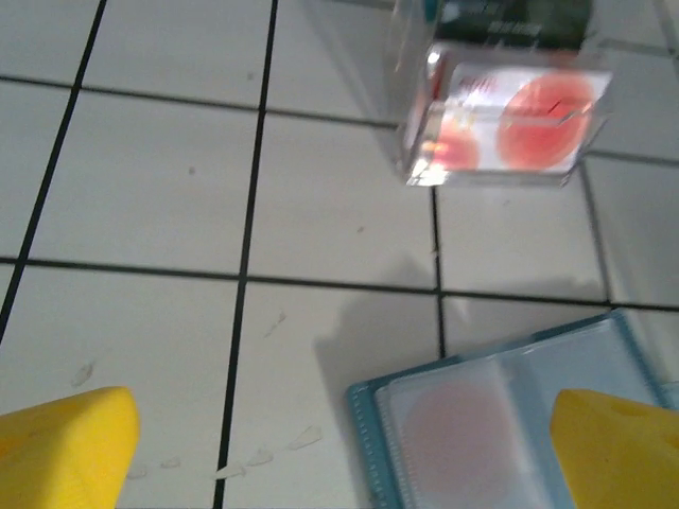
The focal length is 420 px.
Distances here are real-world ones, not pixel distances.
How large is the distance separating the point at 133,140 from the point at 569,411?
225 mm

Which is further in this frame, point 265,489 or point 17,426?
point 265,489

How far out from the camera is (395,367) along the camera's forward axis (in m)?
0.20

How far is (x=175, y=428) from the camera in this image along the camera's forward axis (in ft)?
0.58

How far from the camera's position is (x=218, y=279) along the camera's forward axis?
20.1cm

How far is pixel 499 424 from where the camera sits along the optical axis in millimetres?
193

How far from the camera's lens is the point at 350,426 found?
0.614ft

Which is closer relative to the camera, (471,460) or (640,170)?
(471,460)

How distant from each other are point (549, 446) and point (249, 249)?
0.17 meters

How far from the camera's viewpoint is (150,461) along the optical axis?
17.0 centimetres

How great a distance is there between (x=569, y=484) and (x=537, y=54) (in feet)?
0.66

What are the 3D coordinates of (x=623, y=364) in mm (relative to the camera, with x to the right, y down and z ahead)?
(146, 55, 212)

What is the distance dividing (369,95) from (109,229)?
163mm

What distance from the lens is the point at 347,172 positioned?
232 mm

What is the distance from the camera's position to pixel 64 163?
0.21 metres

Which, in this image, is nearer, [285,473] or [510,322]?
[285,473]

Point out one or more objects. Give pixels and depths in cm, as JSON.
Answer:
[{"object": "pinkish credit card", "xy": [456, 429], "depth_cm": 18.8}]

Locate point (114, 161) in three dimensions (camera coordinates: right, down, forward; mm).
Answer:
(-114, -49, 213)
